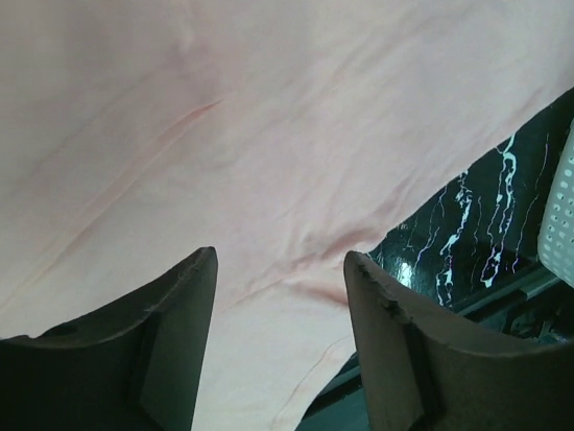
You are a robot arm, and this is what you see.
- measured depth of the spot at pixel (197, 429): 11 inches.
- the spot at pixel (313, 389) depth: 13 inches.
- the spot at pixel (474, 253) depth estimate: 14 inches.
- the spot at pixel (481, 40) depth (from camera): 10 inches.
